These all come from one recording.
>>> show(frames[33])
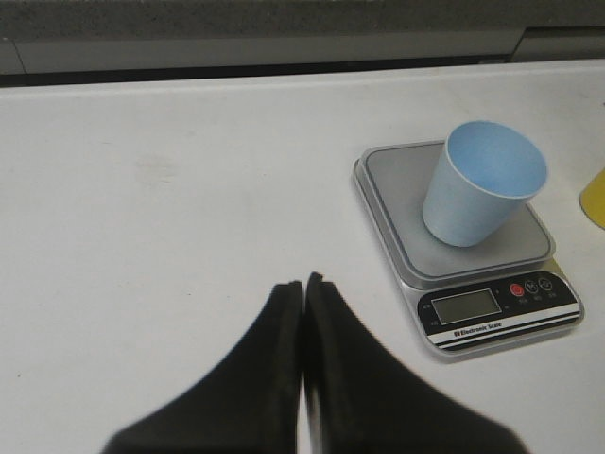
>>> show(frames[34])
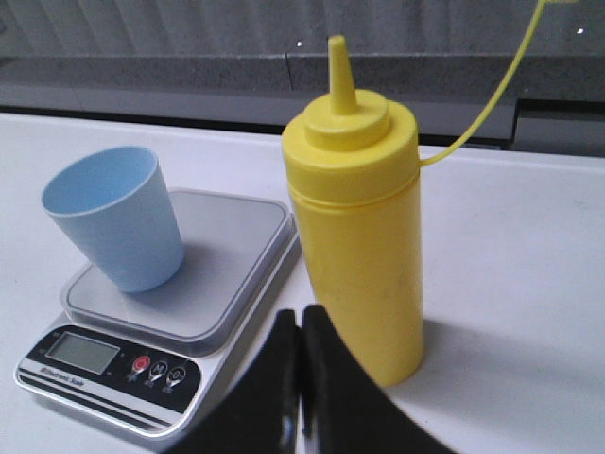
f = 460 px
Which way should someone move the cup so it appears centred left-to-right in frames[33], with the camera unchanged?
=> Left.
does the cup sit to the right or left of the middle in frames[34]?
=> Left.
